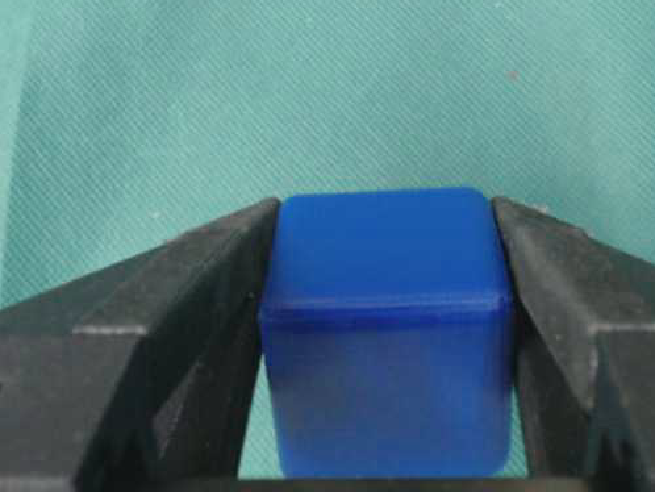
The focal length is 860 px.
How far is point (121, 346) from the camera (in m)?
0.086
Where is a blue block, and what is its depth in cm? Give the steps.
Pixel: (387, 334)
Edges: (262, 336), (511, 331)
Apparent span = sqrt((511 - 262)^2 + (336 - 331)^2) = 249 px
Real span: about 3.6 cm
Depth = focal length * real span / apparent span = 860 * 3.6 / 249 = 12.4 cm
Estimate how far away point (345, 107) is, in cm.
20.9
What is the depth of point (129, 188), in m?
0.201
